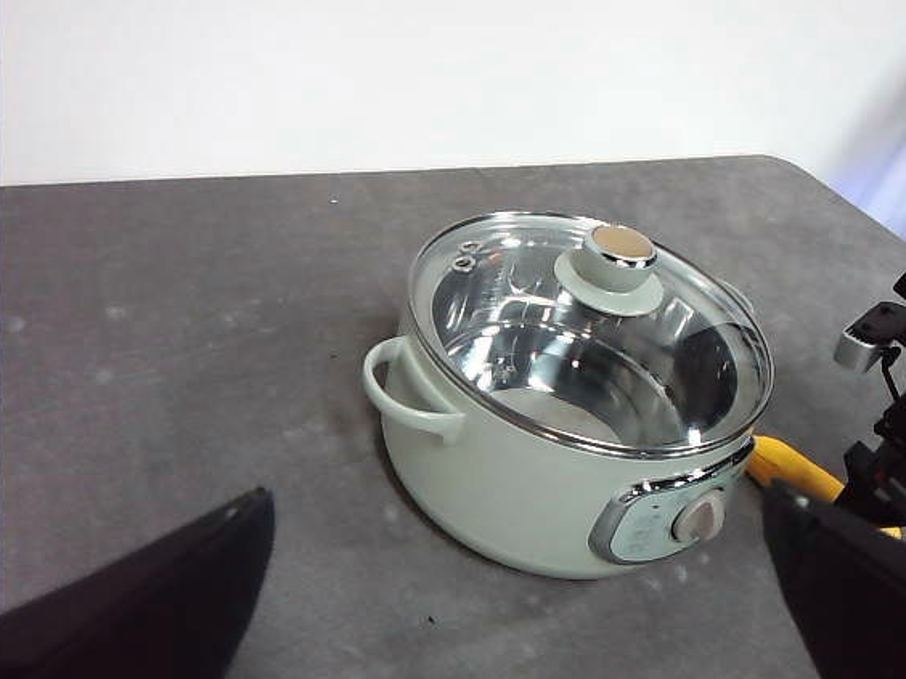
**how far from the pot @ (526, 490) are the gripper tips right now
(Unit: mm) Tell me briefly.**
273mm from the fingertips.

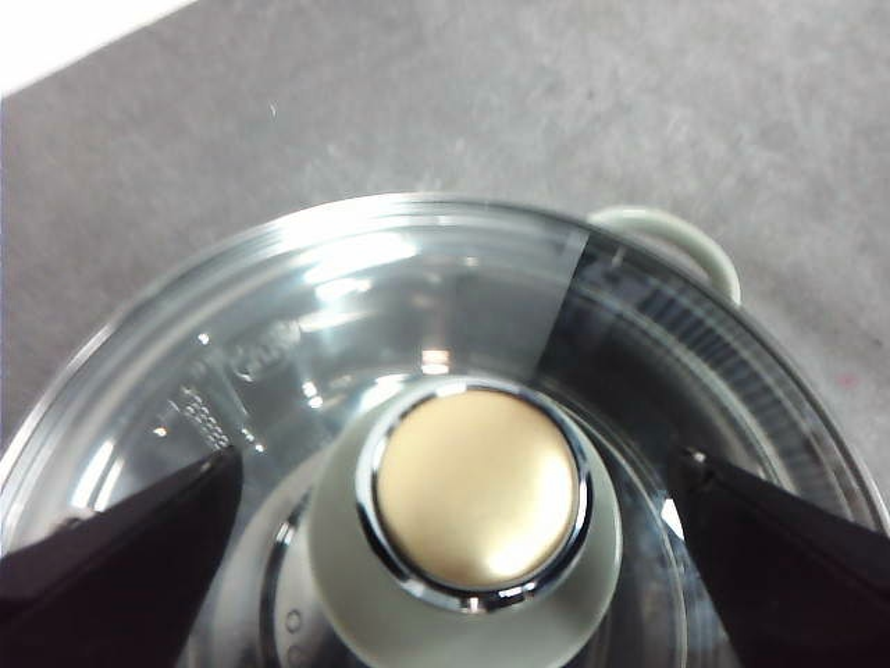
**how far from the lid @ (419, 461) are the gripper tips right now
(Unit: mm) Tell me briefly.**
9mm from the fingertips.

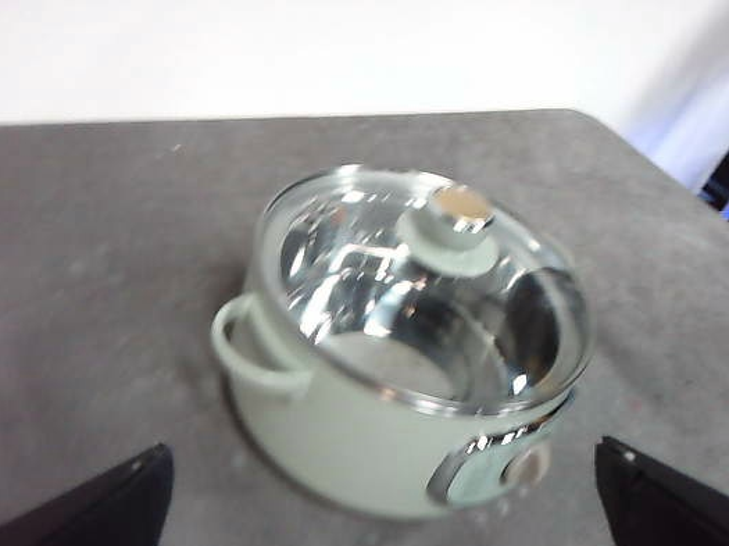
**how far from the lid are the gripper tips right now
(Unit: mm) Tell me briefly.**
394mm from the fingertips.

